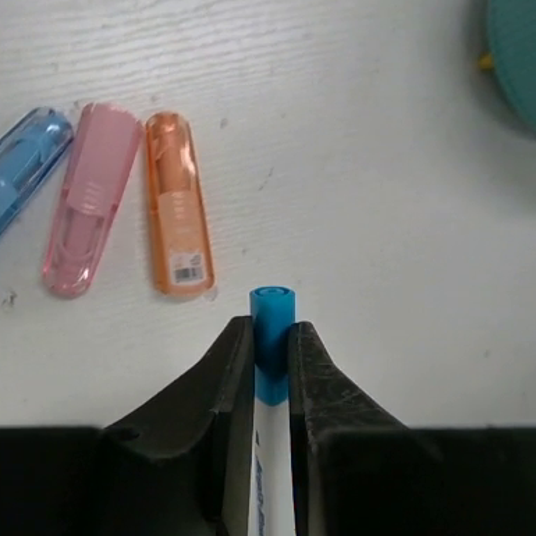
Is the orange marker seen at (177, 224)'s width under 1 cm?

No

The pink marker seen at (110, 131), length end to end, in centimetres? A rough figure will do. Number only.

9

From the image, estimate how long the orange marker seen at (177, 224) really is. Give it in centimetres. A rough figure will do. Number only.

9

